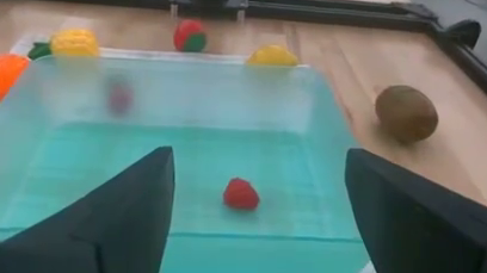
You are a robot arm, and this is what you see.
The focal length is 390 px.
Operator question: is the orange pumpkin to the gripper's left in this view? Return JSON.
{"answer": true}

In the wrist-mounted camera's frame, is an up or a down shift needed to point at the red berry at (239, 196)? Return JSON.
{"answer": "down"}

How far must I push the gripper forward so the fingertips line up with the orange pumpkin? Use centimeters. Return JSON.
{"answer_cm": 26.8}

